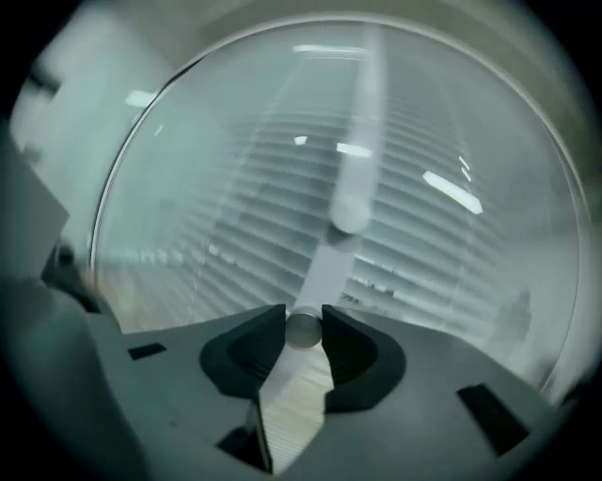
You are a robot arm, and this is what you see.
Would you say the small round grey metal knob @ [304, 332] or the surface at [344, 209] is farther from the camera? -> That's the surface at [344, 209].
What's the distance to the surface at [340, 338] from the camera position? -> That's 7.8 cm.
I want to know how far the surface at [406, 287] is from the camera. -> About 12.3 cm.
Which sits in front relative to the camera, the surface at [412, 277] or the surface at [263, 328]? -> I'd say the surface at [263, 328].
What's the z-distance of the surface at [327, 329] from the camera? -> Approximately 9.3 cm.
